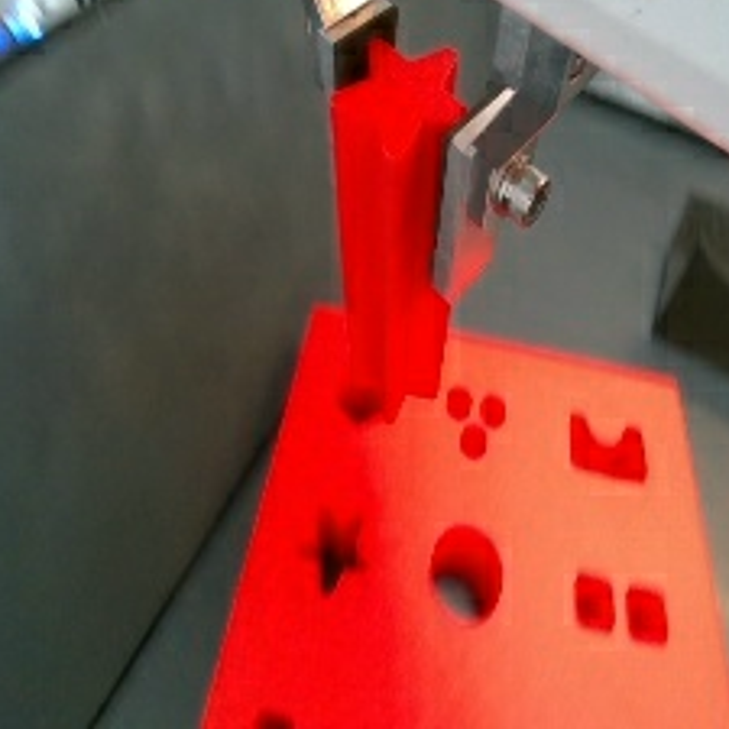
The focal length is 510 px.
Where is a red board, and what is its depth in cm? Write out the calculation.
Position in the image: (555, 487)
Edge pixels: (260, 520), (698, 520)
Size in the image = 698 − 260 = 438 px
Real size ≈ 22.9 cm
Depth = focal length × real size / size in the image = 510 × 22.9 / 438 = 26.7 cm
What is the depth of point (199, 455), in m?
0.301
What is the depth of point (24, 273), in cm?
24.9
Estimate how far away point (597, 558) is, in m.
0.254
